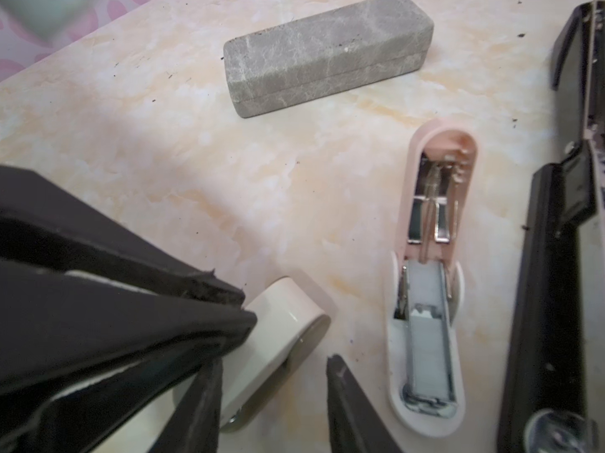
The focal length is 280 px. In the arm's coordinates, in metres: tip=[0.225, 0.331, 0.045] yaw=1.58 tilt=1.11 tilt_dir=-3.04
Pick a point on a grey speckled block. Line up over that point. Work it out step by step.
Grey speckled block: at (337, 50)
Spot straight below the gripper: (275, 377)
Gap right in the image ≈ 0.051 m
Gap up in the image ≈ 0.198 m
Image right, in the arm's axes = (cos(yaw), sin(yaw)) = (cos(1.58), sin(1.58)) = (-0.009, 1.000)
Image up, in the arm's axes = (-sin(yaw), cos(yaw)) = (-1.000, -0.009)
Move = gap right × image right + gap up × image up = 0.051 × (-0.009, 1.000) + 0.198 × (-1.000, -0.009) = (-0.198, 0.049) m
Target = tip + move = (0.225, 0.331) + (-0.198, 0.049) = (0.027, 0.380) m
Length of the move = √((-0.198)² + 0.049²) = 0.204 m
Lined up before the move (within 0.02 m)? 0.204 ≥ 0.02, so no
